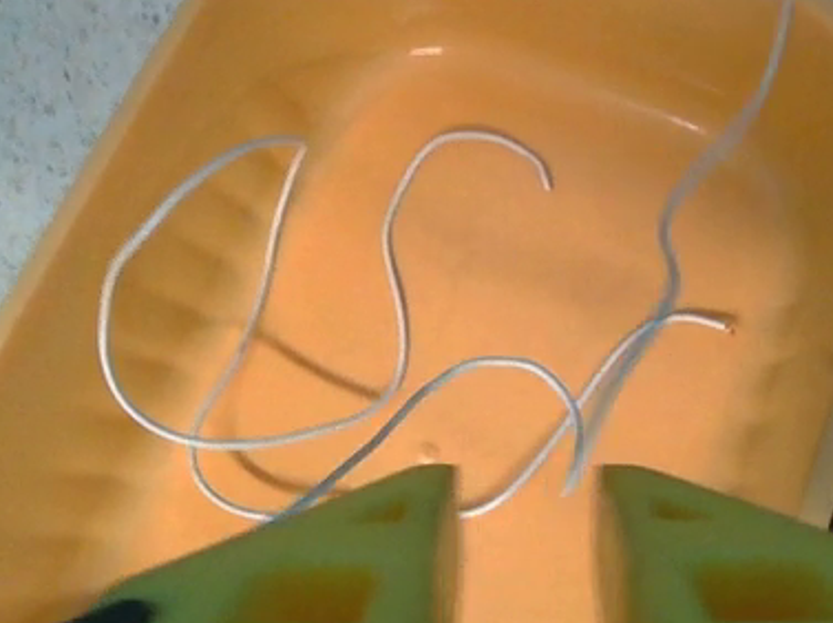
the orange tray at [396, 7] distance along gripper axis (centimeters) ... 16.1
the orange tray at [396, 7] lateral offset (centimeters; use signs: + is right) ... -3.4
